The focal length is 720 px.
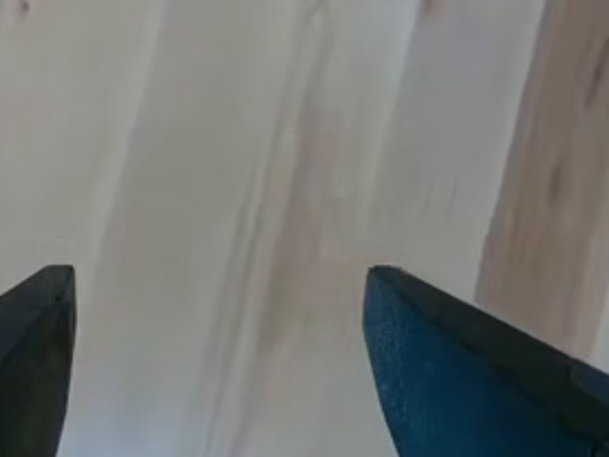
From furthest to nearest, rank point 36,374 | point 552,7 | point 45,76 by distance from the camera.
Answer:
point 552,7 → point 45,76 → point 36,374

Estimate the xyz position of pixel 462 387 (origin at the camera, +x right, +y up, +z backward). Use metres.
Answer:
(0.017, -0.018, -0.086)

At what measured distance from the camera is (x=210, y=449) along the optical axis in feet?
0.875

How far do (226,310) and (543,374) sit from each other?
0.642 ft

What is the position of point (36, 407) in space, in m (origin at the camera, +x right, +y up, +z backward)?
(-0.031, -0.021, -0.080)

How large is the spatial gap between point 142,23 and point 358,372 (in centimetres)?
15.3

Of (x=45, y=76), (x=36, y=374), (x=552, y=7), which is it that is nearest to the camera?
(x=36, y=374)

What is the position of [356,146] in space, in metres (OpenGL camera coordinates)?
(0.018, 0.030, -0.272)

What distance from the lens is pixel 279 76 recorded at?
269 millimetres

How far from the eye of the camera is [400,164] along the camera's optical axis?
0.274 meters

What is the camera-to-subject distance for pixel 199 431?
26.6cm

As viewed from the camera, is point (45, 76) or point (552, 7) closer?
point (45, 76)

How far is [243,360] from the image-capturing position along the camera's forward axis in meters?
0.268

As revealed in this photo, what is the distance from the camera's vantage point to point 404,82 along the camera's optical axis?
27.4 centimetres

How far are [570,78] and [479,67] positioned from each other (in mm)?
33

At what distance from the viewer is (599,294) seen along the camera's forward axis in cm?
28.1

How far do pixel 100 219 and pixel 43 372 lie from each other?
187 mm

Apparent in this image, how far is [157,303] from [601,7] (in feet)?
0.645

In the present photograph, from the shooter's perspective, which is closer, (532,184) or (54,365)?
(54,365)

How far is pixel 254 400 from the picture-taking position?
0.268 meters

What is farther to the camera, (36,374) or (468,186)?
(468,186)

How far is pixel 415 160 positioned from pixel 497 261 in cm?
4.7

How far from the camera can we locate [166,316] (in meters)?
0.265
